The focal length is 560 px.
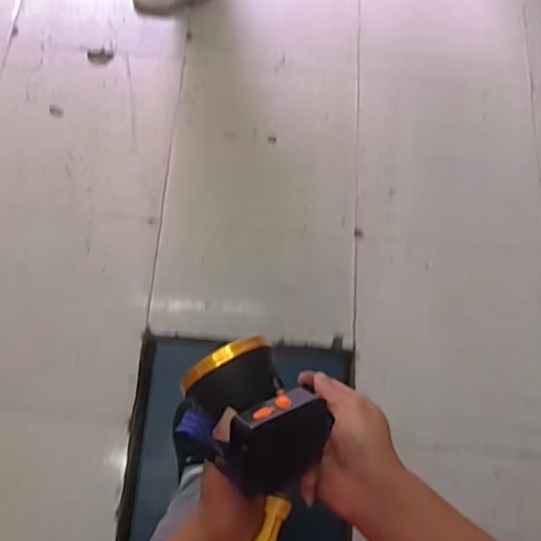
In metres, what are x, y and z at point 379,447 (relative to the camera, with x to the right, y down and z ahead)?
(0.088, 0.143, 0.459)

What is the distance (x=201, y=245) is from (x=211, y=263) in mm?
68

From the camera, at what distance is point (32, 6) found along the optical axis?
2.08m

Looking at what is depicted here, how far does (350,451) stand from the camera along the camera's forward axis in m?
0.46

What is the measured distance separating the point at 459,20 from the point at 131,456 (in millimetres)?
1912

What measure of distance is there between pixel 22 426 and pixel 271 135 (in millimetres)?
1206

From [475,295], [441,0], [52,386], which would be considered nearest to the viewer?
[52,386]

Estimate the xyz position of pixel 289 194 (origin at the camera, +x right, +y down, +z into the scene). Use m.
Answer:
(0.061, -0.247, 1.821)

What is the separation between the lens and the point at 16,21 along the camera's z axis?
2.06 metres

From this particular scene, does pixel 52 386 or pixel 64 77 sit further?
pixel 64 77

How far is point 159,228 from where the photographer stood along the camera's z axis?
5.873ft

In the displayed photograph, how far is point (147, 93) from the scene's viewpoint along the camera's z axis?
1959 mm

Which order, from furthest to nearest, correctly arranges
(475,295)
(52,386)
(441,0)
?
1. (441,0)
2. (475,295)
3. (52,386)

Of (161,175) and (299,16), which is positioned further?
(299,16)

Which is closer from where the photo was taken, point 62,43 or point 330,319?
point 330,319

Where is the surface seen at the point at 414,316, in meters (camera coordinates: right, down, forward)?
(0.443, 0.143, 1.759)

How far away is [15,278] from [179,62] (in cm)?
94.2

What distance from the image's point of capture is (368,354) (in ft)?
5.62

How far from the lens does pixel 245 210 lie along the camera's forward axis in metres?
1.81

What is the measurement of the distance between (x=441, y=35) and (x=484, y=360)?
120.5 centimetres

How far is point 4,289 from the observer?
1747 millimetres

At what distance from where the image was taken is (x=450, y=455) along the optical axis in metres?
1.69

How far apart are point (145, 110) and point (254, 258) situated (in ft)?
2.17
